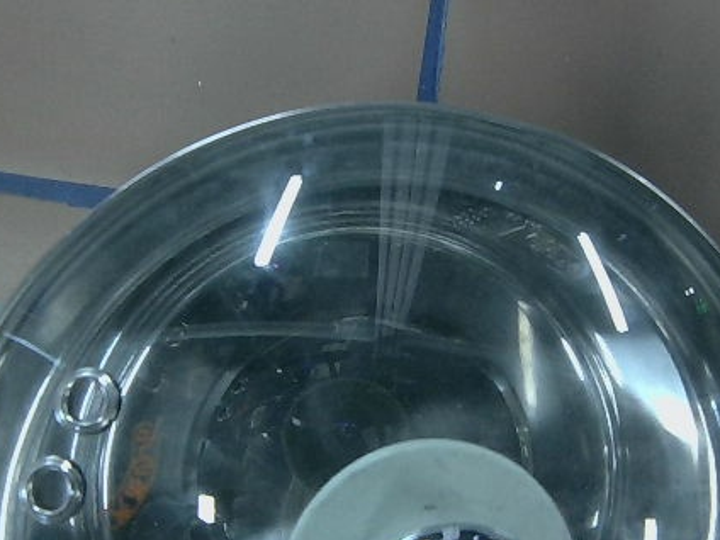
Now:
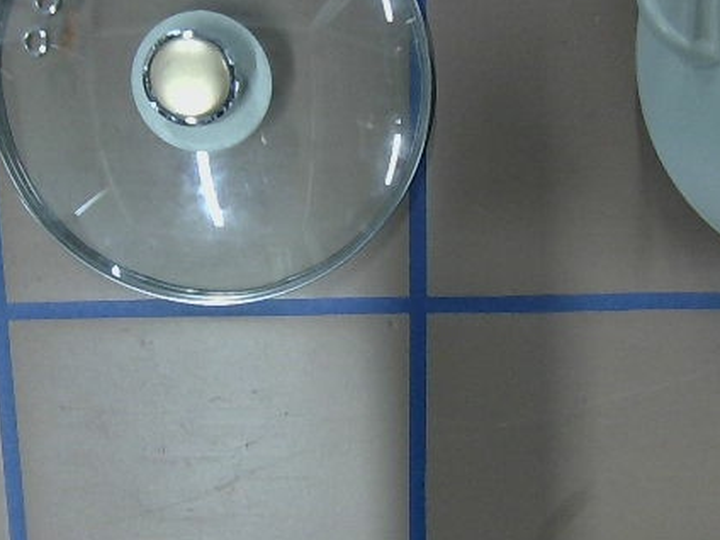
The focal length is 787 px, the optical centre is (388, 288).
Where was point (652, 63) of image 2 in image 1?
hidden
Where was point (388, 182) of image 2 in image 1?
out of view
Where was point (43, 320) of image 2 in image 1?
out of view
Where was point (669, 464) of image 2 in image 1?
out of view
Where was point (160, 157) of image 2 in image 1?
out of view
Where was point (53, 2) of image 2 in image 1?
out of view
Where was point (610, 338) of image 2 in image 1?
out of view
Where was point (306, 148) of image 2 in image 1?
out of view
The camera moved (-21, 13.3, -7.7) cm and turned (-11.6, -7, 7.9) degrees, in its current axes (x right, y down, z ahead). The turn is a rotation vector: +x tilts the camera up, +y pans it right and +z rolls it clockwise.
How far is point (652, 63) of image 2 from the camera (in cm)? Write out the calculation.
Match in image 1: hidden, so can't triangulate
Depth ≈ 37.3 cm
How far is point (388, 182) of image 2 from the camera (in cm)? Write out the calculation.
Match in image 1: out of view, so can't triangulate
Depth ≈ 43.5 cm
